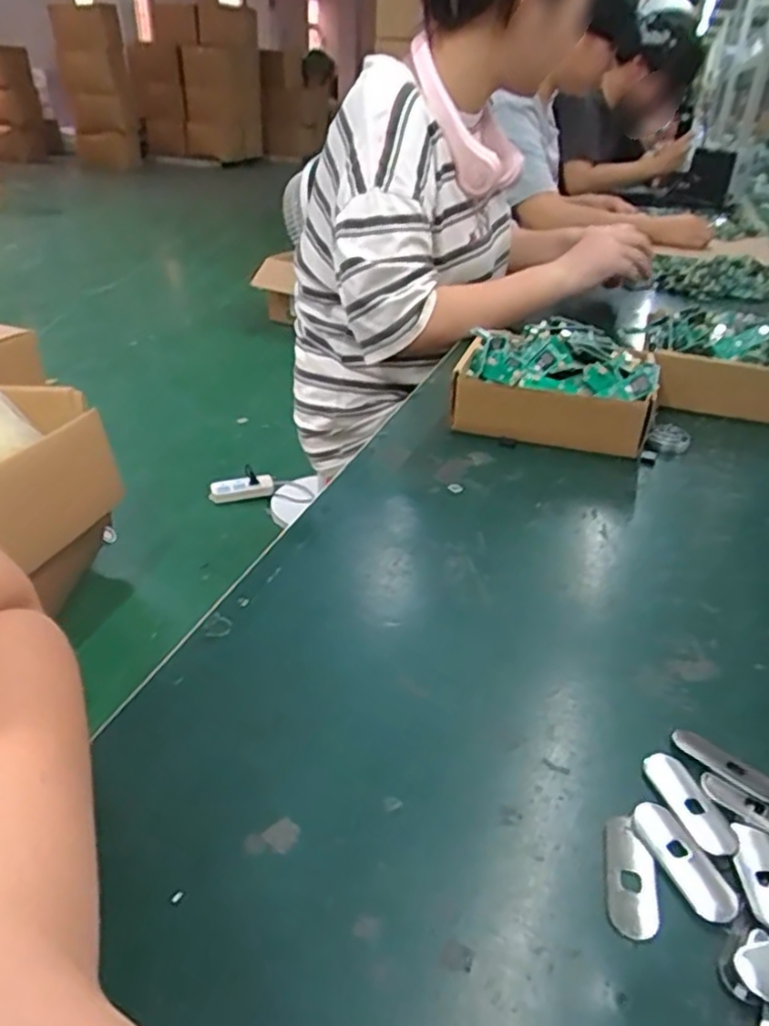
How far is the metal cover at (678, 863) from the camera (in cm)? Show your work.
Edge pixels: (639, 804), (730, 922)
Real span ≈ 5.9 cm
Span in pixels = √((730 - 639)² + (922 - 804)²) = 149 px
Focal length ≈ 690 px
Distance from the camera = focal length × real span / span in pixels = 690 × 5.9 / 149 = 27.3 cm
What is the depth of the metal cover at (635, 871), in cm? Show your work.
Edge pixels: (624, 815), (634, 941)
Real span ≈ 5.0 cm
Span in pixels = √((634 - 624)² + (941 - 815)²) = 126 px
Distance from the camera = focal length × real span / span in pixels = 690 × 5.0 / 126 = 27.4 cm
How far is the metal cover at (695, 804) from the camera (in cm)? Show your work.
Edge pixels: (652, 754), (731, 855)
Real span ≈ 5.5 cm
Span in pixels = √((731 - 652)² + (855 - 754)²) = 128 px
Distance from the camera = focal length × real span / span in pixels = 690 × 5.5 / 128 = 29.6 cm
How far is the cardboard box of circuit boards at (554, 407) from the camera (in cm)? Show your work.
Edge pixels: (452, 382), (654, 414)
Real span ≈ 18.5 cm
Span in pixels = √((654 - 452)² + (414 - 382)²) = 205 px
Distance from the camera = focal length × real span / span in pixels = 690 × 18.5 / 205 = 62.3 cm
